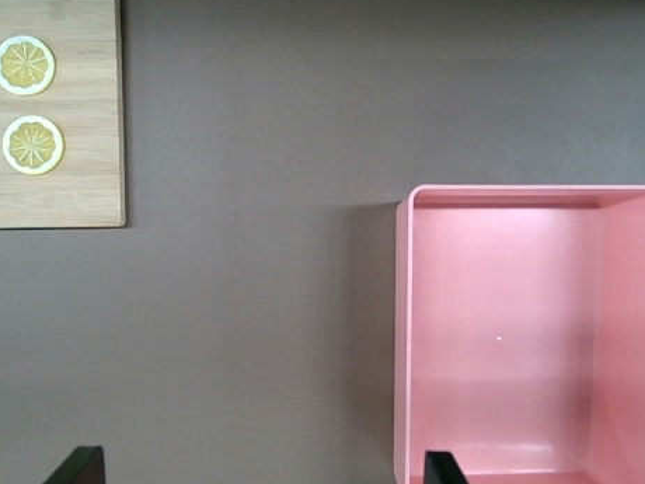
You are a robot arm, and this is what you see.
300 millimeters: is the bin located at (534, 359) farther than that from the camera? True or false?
True.
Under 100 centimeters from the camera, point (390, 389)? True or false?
True.
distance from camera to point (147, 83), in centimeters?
I'd say 56 centimeters.
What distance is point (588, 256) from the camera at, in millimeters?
Approximately 598 millimeters.
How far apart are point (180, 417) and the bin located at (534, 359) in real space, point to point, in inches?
15 inches or so.
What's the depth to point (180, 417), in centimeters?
57 centimeters.
